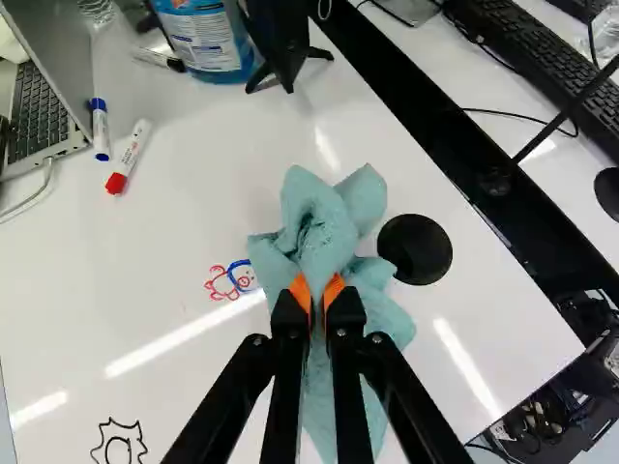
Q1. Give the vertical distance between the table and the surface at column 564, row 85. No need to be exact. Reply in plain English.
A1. Its height is 3 cm.

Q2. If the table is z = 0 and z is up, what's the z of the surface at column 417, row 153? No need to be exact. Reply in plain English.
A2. Its height is 0 cm.

